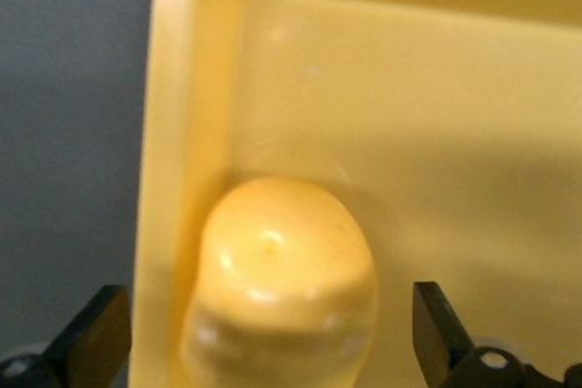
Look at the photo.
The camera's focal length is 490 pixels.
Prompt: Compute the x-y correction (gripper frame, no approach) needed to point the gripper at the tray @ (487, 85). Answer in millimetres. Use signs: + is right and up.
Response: (79, 78)

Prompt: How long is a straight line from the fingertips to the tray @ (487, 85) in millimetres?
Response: 113

